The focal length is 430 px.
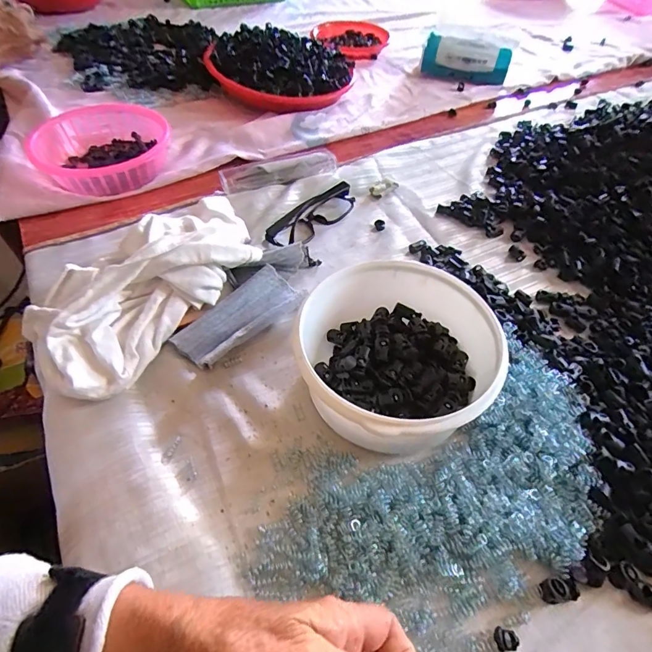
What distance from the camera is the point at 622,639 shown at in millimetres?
275

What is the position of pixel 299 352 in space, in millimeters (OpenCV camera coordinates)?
(-19, 19, 316)

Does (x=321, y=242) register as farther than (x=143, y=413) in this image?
Yes

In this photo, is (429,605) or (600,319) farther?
(600,319)

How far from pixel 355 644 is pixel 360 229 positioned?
0.420m

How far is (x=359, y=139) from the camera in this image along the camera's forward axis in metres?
0.675

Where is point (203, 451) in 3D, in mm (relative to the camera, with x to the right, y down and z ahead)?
(-100, 102, 349)

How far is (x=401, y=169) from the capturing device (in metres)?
0.613

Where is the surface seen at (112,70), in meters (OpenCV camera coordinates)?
(-0.462, -0.553, 0.927)

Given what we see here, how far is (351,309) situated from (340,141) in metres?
0.384

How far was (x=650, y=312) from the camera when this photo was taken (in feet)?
1.401

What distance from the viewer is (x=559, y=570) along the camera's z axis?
11.37 inches

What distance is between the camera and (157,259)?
402 mm

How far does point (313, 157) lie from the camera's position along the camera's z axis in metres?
0.581

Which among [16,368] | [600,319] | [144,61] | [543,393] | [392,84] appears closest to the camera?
[543,393]

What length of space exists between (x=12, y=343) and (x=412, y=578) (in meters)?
0.694

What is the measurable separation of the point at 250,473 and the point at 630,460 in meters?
0.286

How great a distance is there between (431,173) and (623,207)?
23.7cm

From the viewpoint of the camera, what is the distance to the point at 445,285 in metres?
0.375

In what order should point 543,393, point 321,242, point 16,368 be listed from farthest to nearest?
point 16,368, point 321,242, point 543,393

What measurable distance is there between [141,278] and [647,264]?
20.50 inches

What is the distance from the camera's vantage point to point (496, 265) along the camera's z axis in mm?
489

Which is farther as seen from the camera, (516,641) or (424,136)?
(424,136)
